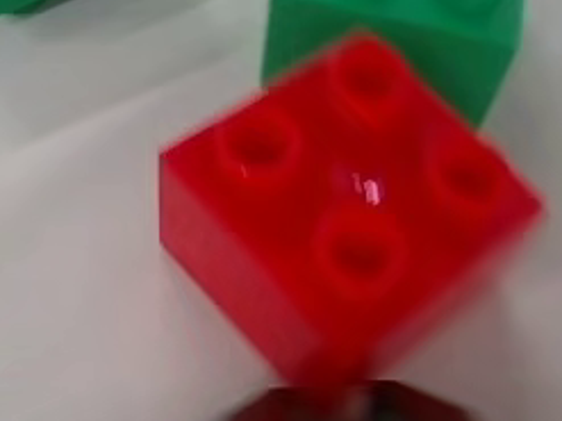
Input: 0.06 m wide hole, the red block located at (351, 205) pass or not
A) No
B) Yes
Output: B
